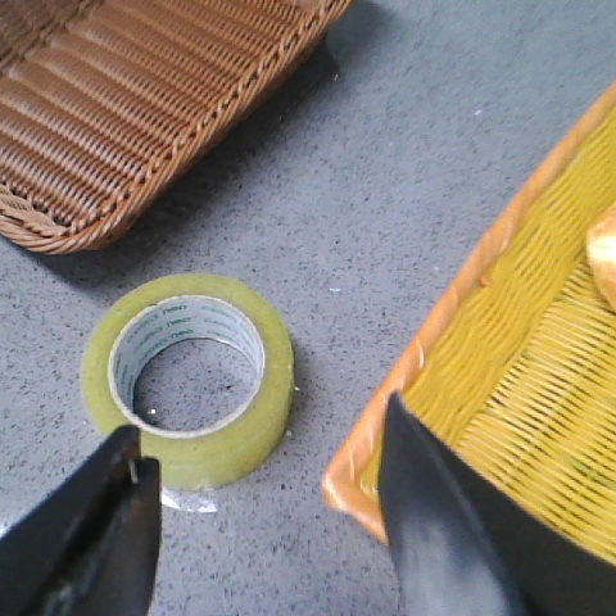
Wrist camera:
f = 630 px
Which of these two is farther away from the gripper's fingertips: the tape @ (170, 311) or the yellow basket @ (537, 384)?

The yellow basket

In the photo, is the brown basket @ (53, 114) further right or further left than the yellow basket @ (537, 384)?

Left

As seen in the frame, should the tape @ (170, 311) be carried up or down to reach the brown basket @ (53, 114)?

Up

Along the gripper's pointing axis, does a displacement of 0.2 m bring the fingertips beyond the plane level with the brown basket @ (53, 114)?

No

